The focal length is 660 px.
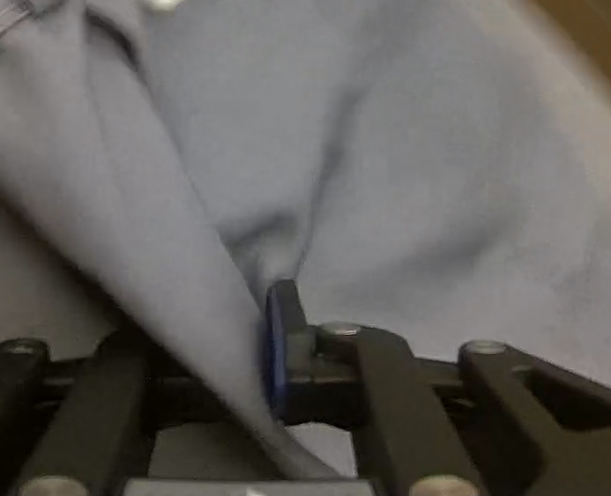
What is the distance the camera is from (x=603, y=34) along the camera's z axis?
54.78 inches

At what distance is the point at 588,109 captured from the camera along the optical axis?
592 mm

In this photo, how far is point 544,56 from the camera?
593 mm

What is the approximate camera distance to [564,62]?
62.7cm
